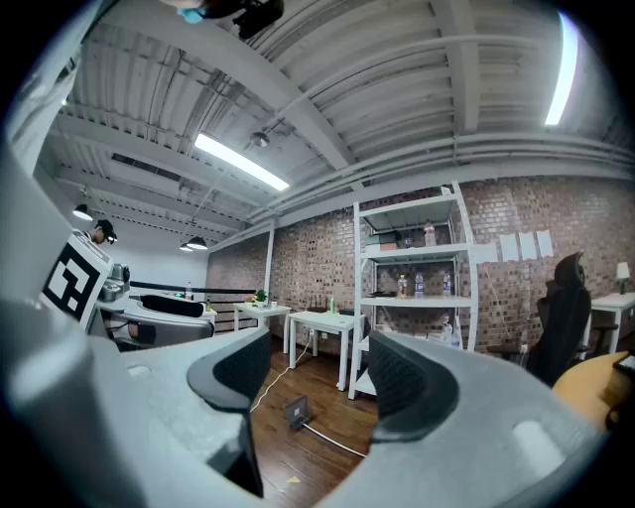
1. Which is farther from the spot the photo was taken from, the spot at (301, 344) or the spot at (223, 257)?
spot at (223, 257)
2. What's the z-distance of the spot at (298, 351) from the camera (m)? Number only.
2.05
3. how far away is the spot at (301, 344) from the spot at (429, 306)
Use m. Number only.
1.99
